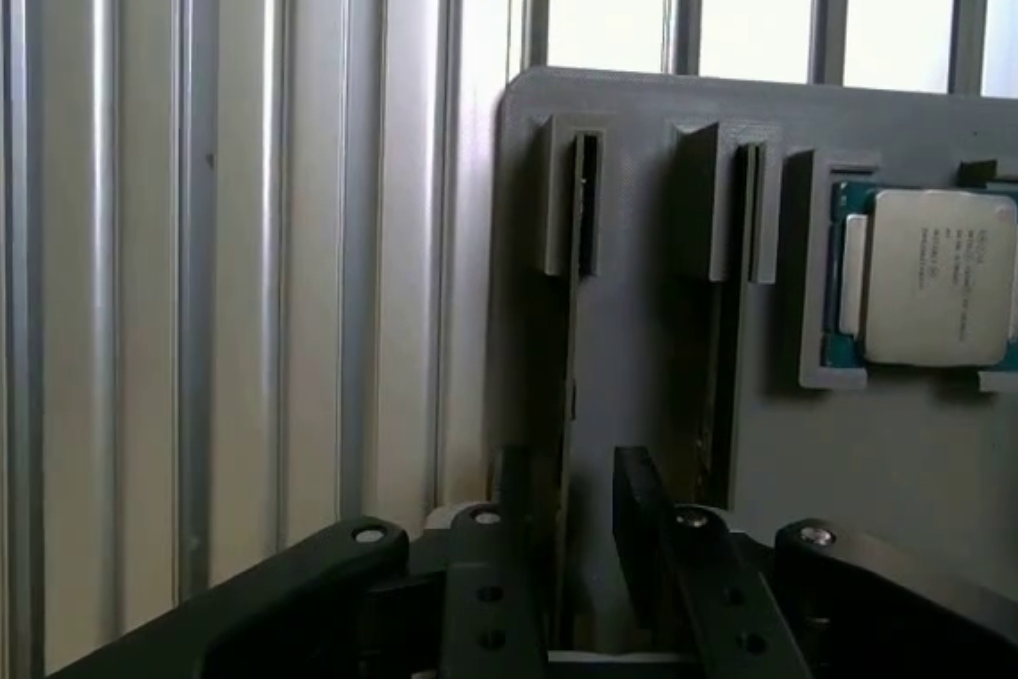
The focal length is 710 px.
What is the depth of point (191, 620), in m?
0.082
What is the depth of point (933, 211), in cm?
16.7
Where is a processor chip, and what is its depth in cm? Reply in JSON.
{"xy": [938, 299], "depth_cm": 16.9}
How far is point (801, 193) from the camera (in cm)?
17.1
